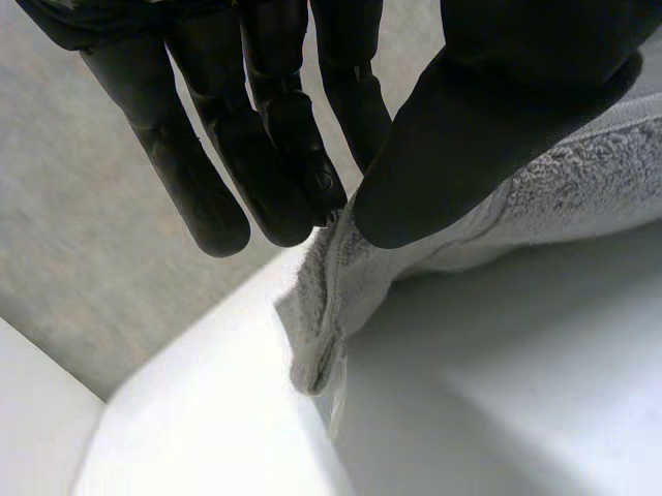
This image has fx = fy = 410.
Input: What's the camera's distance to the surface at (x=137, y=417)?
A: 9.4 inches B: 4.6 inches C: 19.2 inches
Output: C
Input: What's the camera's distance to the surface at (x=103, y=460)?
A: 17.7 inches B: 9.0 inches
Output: A
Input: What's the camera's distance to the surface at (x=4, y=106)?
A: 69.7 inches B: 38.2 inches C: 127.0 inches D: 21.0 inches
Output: D
